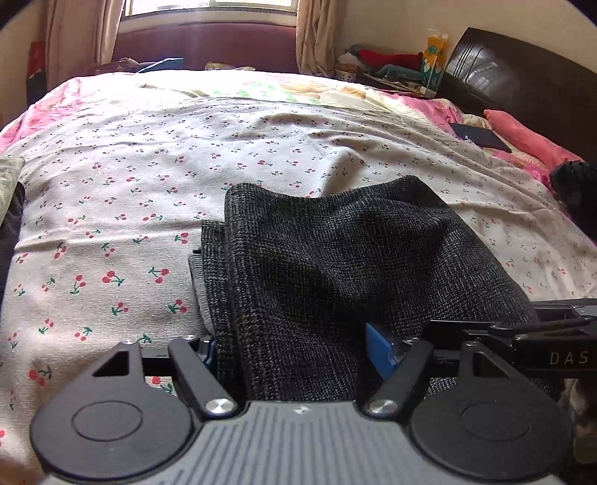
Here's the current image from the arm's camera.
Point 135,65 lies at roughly 1.22 metres from the camera.
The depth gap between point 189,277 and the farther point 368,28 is 1.45 metres.
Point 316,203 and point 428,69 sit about 1.87 metres from each other.
